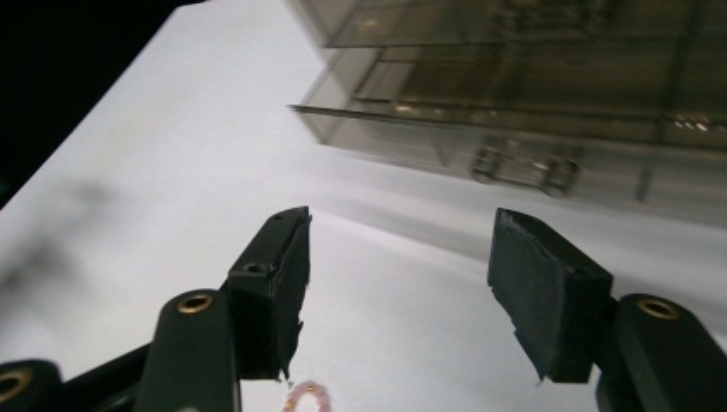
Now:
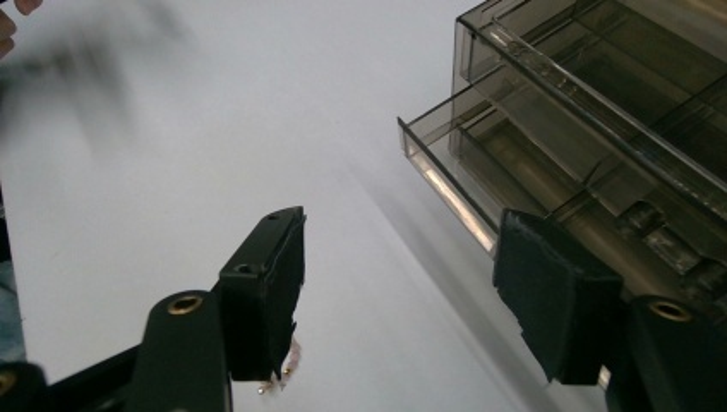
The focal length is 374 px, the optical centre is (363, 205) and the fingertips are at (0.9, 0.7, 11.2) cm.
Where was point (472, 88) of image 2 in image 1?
[346, 50]
